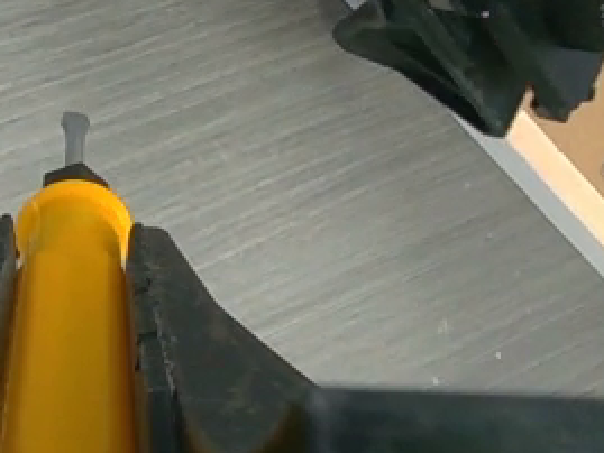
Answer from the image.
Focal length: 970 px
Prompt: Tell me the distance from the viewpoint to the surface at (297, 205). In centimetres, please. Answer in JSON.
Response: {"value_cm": 40.3}

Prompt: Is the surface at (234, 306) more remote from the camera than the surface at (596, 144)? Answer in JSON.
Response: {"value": false}

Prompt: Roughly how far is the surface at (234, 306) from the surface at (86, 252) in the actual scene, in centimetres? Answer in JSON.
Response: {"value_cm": 27.4}

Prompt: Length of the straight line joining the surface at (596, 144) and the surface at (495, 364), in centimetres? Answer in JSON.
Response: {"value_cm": 10.8}

